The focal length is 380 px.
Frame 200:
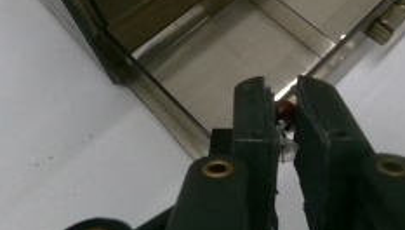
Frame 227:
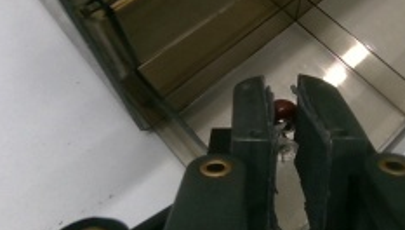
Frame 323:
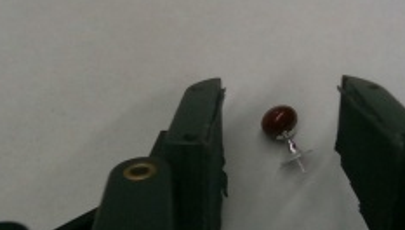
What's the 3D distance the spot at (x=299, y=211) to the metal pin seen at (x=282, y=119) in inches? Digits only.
1.1
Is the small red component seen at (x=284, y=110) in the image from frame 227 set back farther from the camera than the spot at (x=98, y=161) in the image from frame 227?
no
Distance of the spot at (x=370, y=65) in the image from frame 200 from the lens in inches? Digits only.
7.0
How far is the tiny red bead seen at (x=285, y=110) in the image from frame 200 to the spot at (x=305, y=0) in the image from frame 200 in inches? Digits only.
4.9
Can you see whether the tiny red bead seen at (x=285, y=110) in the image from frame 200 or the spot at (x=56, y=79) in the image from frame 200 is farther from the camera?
spot at (x=56, y=79) in the image from frame 200
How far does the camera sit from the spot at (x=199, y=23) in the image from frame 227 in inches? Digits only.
4.8
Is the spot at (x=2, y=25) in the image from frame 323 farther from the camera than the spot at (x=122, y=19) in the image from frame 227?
yes
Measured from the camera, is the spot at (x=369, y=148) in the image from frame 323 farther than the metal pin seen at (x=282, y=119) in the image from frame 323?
no
